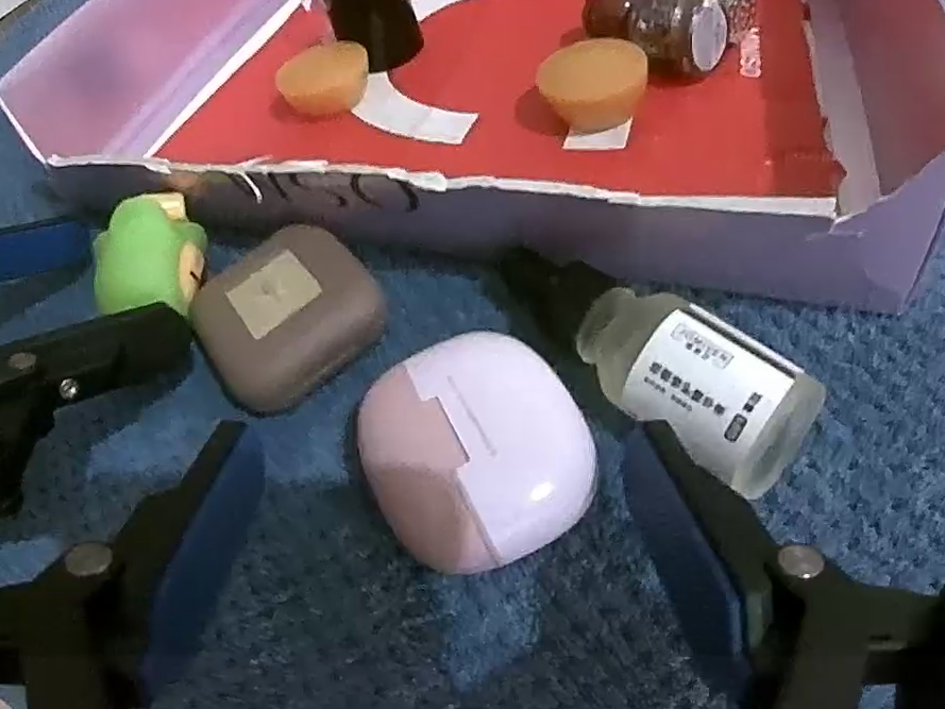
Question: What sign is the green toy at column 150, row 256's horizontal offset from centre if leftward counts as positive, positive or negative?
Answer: positive

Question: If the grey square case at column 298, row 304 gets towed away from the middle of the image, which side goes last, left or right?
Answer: right

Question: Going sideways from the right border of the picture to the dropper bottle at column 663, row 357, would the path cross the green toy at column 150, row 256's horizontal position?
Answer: no

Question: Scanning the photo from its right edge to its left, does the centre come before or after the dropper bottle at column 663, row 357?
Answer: after

